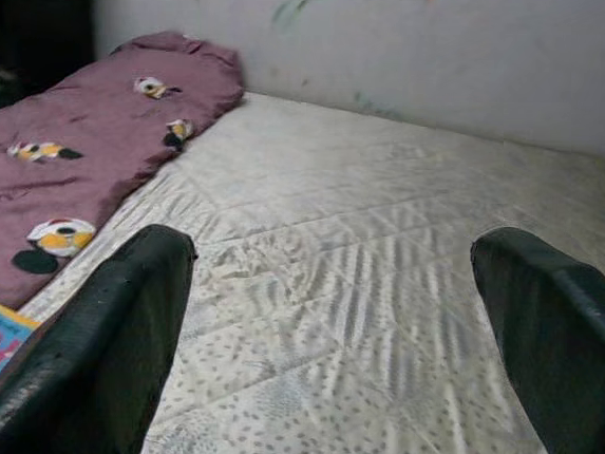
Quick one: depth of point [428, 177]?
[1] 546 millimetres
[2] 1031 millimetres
2
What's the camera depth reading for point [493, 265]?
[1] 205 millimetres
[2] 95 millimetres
2
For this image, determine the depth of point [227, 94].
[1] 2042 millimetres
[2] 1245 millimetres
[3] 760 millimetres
2
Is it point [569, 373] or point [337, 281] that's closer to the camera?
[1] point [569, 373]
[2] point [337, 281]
1
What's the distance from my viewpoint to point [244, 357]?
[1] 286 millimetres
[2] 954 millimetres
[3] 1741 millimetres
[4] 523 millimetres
4
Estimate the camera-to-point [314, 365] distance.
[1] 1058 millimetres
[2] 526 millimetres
2
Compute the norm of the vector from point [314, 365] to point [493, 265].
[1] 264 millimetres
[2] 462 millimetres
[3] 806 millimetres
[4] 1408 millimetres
2
